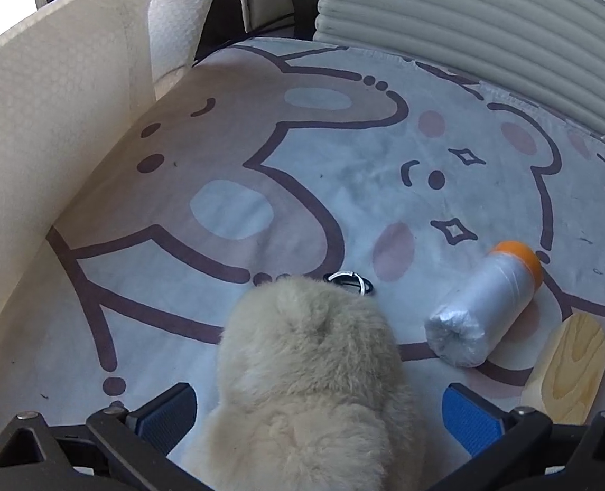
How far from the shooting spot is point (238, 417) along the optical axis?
0.144 m

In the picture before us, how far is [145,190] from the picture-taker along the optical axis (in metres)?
0.295

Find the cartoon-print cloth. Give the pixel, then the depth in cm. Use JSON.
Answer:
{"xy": [320, 164], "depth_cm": 31.4}

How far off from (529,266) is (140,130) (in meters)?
0.345

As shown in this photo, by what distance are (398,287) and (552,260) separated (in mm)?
147

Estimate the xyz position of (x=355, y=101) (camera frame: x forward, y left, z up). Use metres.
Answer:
(0.378, -0.052, 0.146)

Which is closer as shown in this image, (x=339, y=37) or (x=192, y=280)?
(x=192, y=280)

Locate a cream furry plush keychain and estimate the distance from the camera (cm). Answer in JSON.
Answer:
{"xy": [310, 386], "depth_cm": 14.0}

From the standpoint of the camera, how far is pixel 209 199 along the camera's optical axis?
0.287 m

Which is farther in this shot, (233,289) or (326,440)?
(233,289)

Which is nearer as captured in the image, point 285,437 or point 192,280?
point 285,437

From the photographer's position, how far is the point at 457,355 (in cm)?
20.9

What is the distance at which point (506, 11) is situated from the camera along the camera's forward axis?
13.62 inches

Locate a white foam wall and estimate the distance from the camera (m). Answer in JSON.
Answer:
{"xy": [3, 186], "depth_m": 0.211}

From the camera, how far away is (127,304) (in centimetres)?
23.5

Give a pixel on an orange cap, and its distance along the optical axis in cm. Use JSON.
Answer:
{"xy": [523, 257], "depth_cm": 22.3}

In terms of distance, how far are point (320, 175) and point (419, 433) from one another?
210mm

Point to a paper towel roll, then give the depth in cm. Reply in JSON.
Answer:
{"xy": [483, 309], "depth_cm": 20.0}

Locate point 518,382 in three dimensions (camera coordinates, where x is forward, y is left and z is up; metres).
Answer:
(0.214, -0.139, -0.084)

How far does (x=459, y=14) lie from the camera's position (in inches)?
14.64

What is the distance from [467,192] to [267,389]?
24.9 centimetres

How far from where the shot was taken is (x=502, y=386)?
21.2 cm

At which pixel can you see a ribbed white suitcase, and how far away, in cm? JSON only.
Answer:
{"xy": [478, 6], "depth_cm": 35.5}
